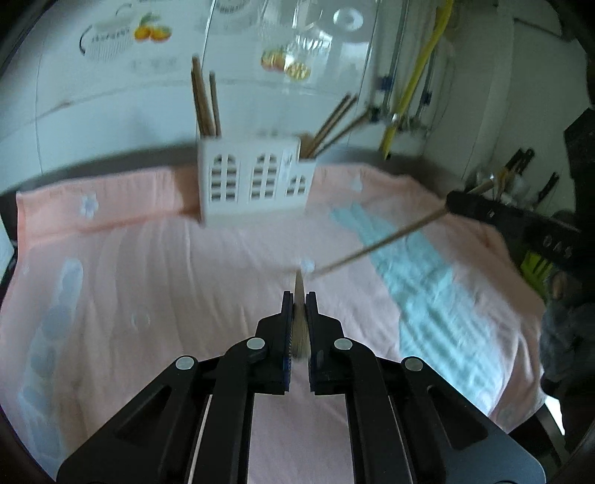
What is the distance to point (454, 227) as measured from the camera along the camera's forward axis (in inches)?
18.18

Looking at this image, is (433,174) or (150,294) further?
(433,174)

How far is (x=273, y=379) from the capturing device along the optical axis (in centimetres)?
6.2

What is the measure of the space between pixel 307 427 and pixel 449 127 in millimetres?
766

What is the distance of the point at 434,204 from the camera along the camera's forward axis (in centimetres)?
53.0

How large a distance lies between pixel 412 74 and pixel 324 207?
404 mm

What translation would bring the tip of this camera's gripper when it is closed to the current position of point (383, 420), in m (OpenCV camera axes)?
(0.021, 0.009, -0.090)

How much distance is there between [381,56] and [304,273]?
50.3 centimetres

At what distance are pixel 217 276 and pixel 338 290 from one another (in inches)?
6.13

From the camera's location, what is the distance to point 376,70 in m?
0.395

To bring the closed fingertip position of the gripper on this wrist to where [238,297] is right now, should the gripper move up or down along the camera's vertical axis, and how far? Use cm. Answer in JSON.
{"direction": "down", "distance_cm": 3.0}

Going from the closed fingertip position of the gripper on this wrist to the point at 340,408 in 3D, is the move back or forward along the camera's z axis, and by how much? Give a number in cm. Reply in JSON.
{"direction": "forward", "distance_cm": 3.7}

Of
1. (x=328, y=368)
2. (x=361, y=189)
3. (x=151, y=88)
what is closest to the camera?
(x=328, y=368)

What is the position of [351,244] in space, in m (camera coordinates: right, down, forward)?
(0.088, 0.005, 0.380)

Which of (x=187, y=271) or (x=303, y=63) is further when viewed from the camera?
(x=303, y=63)

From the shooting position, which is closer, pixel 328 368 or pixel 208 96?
pixel 328 368

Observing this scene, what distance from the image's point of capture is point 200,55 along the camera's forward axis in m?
0.249

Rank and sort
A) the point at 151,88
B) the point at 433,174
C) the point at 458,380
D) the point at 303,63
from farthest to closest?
the point at 433,174 → the point at 303,63 → the point at 151,88 → the point at 458,380

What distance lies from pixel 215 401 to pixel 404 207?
0.578m

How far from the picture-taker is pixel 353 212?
0.480 metres

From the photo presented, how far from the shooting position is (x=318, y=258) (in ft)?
1.102

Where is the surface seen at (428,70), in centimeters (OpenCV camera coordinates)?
(33.8, -44.4, 40.1)

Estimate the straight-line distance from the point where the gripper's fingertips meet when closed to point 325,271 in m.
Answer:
0.188

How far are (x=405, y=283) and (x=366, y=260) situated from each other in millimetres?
72

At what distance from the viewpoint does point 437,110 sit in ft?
1.731

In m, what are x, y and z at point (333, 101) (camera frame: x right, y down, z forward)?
(0.070, -0.289, 0.411)

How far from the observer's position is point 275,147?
311mm
